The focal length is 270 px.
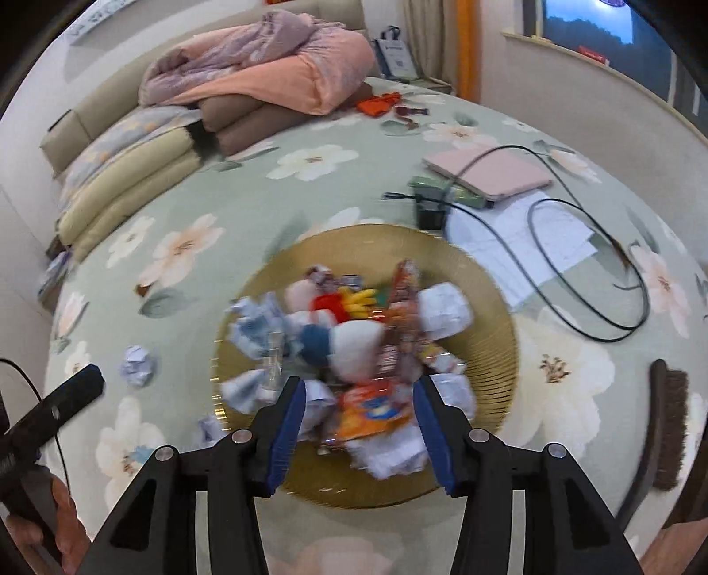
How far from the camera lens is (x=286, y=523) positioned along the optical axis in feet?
0.648

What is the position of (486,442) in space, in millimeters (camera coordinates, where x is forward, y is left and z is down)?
(69, -39, 39)

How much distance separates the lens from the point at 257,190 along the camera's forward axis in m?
0.506

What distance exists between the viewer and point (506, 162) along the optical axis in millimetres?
445

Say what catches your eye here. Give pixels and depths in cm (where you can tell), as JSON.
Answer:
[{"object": "black cable", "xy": [617, 245]}, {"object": "pink quilt", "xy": [283, 74]}, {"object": "pink laptop", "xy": [491, 170], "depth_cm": 42.0}, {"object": "orange snack wrapper", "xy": [374, 408], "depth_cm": 17.0}, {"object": "floral bedspread", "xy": [186, 207], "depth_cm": 53.8}, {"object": "brush", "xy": [667, 419]}]

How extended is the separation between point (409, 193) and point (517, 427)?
386 millimetres

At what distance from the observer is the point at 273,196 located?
1.574 ft

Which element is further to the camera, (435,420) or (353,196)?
(353,196)

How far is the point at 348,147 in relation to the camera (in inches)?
22.23

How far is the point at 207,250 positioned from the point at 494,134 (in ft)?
2.518

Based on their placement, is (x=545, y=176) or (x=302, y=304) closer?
(x=302, y=304)

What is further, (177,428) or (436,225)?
(436,225)

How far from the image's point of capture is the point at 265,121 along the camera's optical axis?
2.159 feet

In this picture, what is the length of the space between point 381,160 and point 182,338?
0.496 m

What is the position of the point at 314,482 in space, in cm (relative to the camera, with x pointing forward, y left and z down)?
(17.6, 3.1, 12.8)

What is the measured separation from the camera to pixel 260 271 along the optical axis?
27.1cm

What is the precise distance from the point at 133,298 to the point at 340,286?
43.2cm

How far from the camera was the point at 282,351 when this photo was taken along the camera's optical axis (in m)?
0.217
